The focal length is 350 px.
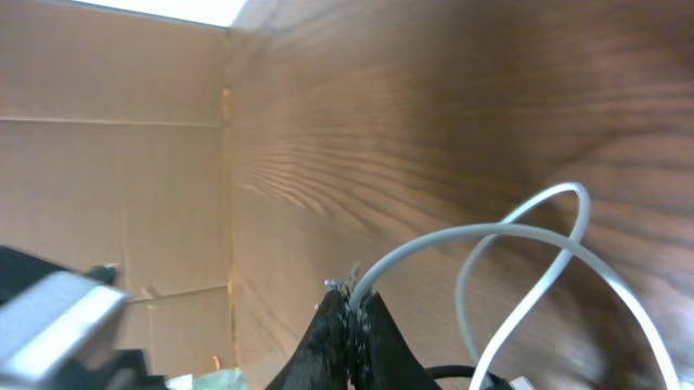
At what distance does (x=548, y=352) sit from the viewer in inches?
6.79

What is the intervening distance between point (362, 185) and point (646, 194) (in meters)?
0.206

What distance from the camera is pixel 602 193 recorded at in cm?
14.8

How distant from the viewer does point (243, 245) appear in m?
0.730

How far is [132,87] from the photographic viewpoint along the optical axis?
711 millimetres

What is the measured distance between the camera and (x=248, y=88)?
639mm

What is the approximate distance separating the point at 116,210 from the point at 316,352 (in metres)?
0.807

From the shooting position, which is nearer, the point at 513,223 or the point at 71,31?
the point at 513,223

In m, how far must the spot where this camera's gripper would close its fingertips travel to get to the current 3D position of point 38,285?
0.091

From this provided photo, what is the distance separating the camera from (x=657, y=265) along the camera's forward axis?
0.133 m

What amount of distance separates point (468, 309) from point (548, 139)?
4.35 inches

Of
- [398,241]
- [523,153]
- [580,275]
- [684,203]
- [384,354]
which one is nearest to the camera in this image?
[384,354]

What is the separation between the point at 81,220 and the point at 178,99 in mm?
312

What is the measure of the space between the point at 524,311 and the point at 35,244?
83.6 centimetres

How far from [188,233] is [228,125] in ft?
0.860

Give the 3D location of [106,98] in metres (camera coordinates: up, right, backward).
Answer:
(0.190, -0.470, -0.692)

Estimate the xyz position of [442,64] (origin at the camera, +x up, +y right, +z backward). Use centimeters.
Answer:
(8.3, 6.3, -22.4)

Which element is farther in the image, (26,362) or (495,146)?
(495,146)

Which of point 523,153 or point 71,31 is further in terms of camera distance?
point 71,31

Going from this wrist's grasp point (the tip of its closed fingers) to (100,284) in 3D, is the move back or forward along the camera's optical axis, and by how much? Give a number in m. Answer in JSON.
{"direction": "forward", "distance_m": 0.018}

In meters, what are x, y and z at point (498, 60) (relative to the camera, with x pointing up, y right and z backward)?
(0.072, 0.084, -0.189)

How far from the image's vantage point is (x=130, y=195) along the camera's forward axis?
730 mm

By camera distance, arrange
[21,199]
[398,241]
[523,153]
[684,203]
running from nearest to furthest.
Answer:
[684,203], [523,153], [398,241], [21,199]

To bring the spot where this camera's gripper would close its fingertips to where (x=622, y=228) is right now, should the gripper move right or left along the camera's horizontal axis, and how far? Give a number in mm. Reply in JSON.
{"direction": "right", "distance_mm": 114}

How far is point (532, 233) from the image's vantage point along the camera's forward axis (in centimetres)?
17.5

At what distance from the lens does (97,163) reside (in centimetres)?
69.6

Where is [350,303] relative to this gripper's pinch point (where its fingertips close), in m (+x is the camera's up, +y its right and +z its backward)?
(0.009, 0.002, 0.013)
